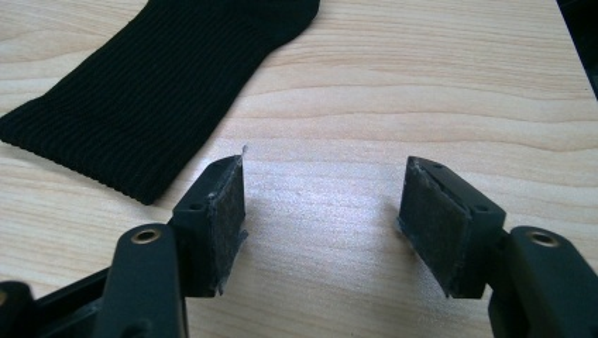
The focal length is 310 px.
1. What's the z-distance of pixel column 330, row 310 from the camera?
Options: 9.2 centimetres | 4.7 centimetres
9.2 centimetres
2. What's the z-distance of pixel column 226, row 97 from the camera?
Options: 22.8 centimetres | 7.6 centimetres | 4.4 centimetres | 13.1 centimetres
13.1 centimetres
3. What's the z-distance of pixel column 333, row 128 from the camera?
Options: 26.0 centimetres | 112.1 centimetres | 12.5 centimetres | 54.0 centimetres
12.5 centimetres
